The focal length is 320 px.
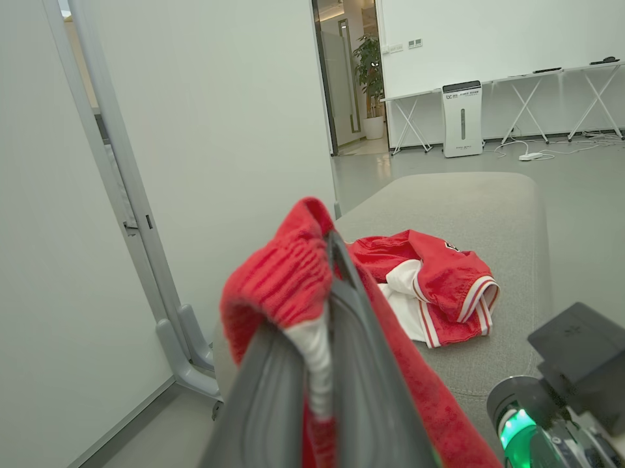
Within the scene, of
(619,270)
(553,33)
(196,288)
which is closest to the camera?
(196,288)

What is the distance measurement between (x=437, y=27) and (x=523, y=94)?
1.109 metres

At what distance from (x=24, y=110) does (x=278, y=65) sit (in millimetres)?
819

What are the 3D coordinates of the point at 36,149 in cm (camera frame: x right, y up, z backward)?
(-50.6, 15.6, -55.5)

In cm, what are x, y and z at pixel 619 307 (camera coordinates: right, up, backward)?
(95.0, -23.0, -95.9)

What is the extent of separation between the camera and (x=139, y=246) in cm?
73.9

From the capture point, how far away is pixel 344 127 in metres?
4.580

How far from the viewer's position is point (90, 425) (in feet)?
2.147

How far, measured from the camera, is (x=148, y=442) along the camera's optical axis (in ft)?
2.371

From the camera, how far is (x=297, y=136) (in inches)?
49.49

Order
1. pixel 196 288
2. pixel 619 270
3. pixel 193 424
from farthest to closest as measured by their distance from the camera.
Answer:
1. pixel 619 270
2. pixel 196 288
3. pixel 193 424

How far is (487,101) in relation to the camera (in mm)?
3274

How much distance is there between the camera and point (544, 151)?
9.202ft

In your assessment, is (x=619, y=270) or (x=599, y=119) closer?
(x=619, y=270)

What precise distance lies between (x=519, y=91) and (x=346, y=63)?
2359 mm

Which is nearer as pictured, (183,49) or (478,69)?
(183,49)

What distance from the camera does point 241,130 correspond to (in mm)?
996

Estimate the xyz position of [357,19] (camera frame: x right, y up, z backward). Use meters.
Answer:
(0.631, 2.974, -4.279)

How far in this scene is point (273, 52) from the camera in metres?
1.106

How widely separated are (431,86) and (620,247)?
2.813m

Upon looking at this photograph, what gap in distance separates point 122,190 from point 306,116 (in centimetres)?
82.7

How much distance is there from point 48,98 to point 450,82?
370.7 centimetres

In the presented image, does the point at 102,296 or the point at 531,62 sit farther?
the point at 531,62
